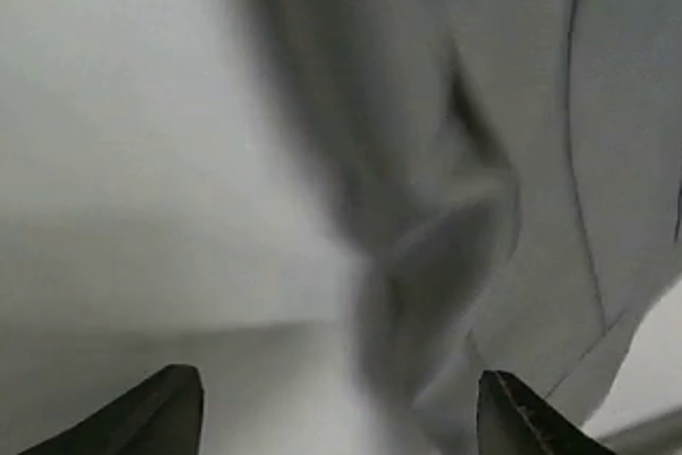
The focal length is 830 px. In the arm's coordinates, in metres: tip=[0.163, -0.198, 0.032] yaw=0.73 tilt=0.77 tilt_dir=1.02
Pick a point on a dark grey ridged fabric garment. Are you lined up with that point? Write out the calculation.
Dark grey ridged fabric garment: at (566, 9)
Where the gripper would land if lowered vertically: (259, 325)
Offset right in the picture ≈ 0.054 m
Offset up in the picture ≈ 0.055 m
Picture right, in the arm's axes = (cos(yaw), sin(yaw)) = (cos(0.73), sin(0.73)) = (0.745, 0.667)
Picture up, in the arm's axes = (-sin(yaw), cos(yaw)) = (-0.667, 0.745)
Move = offset right * picture right + offset up * picture up = 0.054 * (0.745, 0.667) + 0.055 * (-0.667, 0.745) = (0.004, 0.077) m
Goal = tip + move = (0.163, -0.198) + (0.004, 0.077) = (0.167, -0.121) m
Length of the move = sqrt(0.004^2 + 0.077^2) = 0.077 m
Lined up (within 0.02 m)? 0.077 >= 0.02, so no
